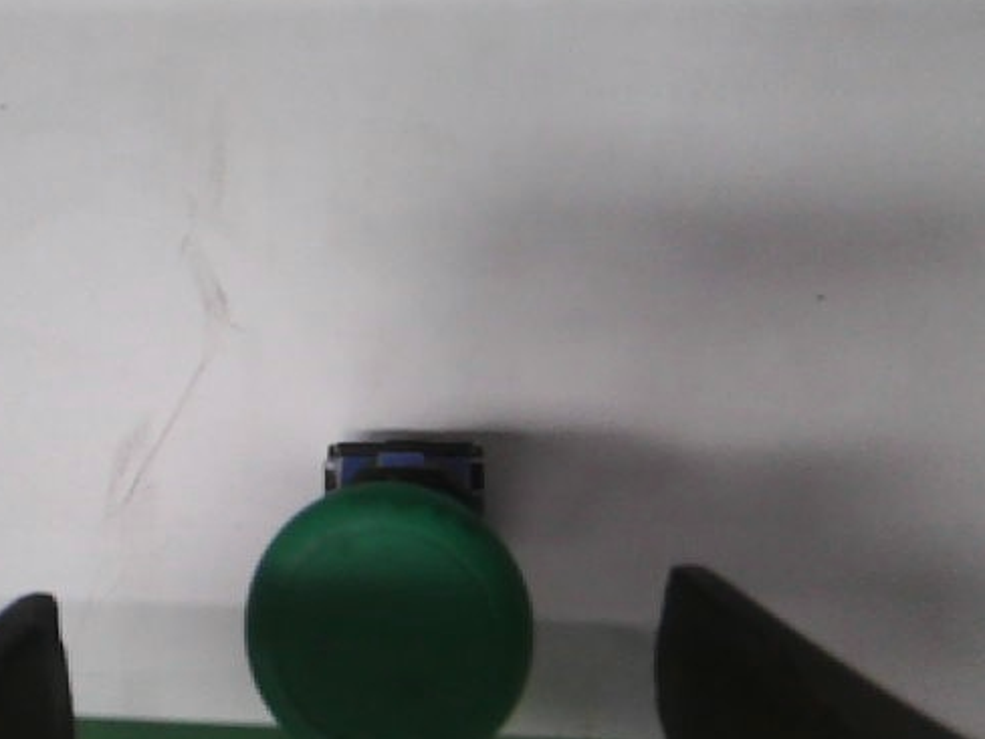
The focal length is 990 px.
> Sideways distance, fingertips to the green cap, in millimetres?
Right by 2 millimetres
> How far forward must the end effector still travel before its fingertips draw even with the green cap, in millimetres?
Approx. 15 millimetres
